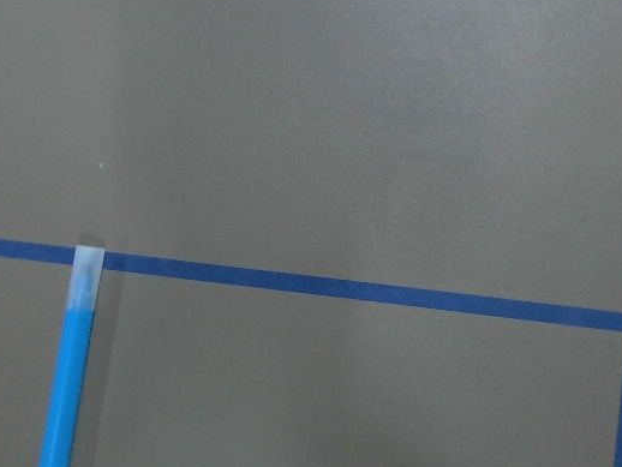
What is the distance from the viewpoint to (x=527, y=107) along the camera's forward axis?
29.8 cm

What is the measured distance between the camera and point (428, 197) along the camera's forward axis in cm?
30.1

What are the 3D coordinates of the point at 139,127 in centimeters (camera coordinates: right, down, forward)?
(-9.7, -6.0, 31.3)

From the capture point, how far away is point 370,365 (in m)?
0.301

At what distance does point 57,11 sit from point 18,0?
25 millimetres

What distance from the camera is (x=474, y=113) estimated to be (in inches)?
11.80

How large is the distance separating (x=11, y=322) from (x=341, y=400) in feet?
0.628

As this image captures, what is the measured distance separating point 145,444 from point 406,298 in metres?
0.165

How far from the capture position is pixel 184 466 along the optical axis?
30.7cm

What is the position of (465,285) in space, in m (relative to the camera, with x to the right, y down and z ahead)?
(0.083, 0.028, 0.298)

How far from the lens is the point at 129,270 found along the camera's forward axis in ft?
1.022

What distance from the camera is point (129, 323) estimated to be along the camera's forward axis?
1.021 feet

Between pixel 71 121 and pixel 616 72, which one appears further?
pixel 71 121

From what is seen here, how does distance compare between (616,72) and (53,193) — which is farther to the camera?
(53,193)

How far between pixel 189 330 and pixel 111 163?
10.4 centimetres

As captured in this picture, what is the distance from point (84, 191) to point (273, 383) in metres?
0.152

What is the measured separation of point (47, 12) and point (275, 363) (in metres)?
0.241

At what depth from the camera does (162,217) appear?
311 mm

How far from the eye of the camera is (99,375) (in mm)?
312

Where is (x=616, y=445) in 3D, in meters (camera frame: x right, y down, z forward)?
(0.160, 0.111, 0.291)
